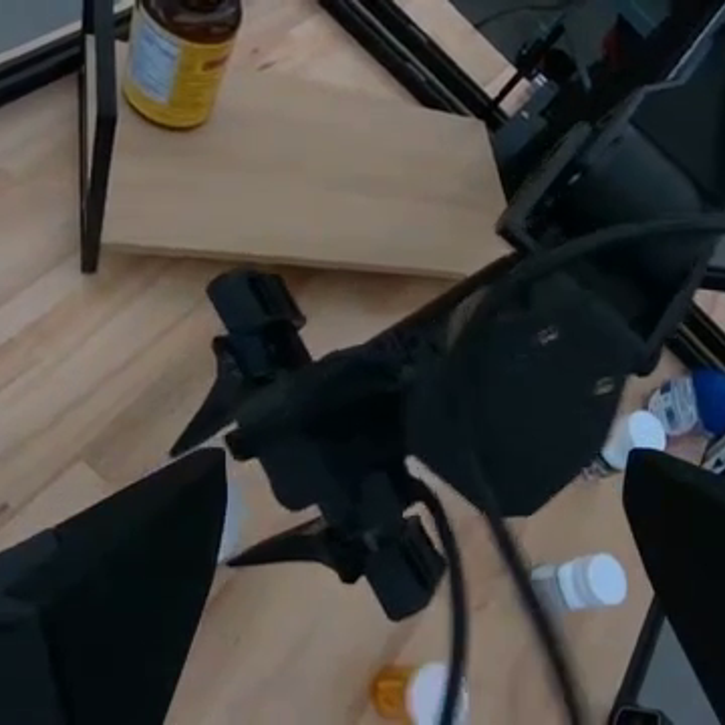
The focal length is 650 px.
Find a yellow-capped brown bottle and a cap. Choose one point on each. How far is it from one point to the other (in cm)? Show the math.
Yellow-capped brown bottle: pixel (184, 67), depth ≈ 47.0 cm
Cap: pixel (425, 691), depth ≈ 43.4 cm
Gap across the image ≈ 46.7 cm
Depth gap = 47.0 - 43.4 = 3.6 cm
Distance = √(gap across the image² + depth gap²) = √(46.7² + 3.6²) = 46.8 cm
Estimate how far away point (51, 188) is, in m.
0.514
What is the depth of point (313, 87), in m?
0.618
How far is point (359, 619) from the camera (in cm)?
50.0
